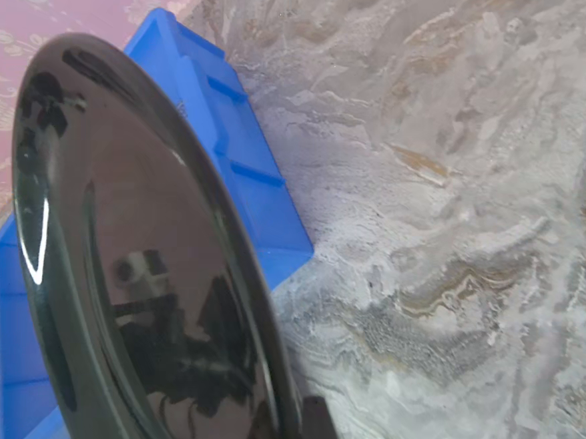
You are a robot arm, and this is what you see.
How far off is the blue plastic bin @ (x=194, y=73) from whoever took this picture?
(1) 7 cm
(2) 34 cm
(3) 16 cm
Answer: 2
